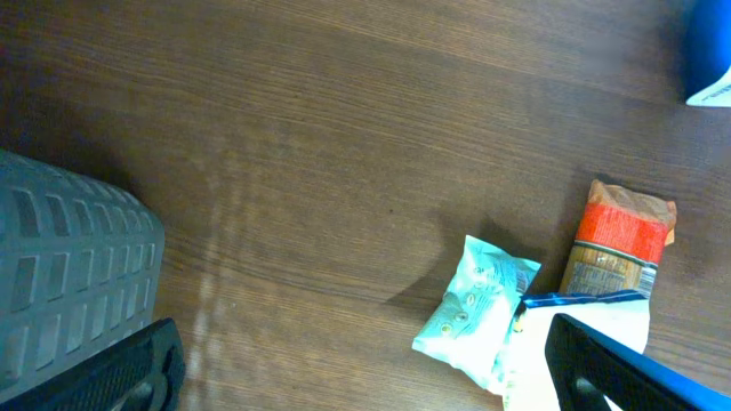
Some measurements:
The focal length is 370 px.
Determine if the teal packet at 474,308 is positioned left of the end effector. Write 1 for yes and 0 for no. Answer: 0
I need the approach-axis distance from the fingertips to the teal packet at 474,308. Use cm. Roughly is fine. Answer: 19cm more.
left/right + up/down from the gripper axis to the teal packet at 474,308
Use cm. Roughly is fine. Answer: It's 10cm right and 16cm down.
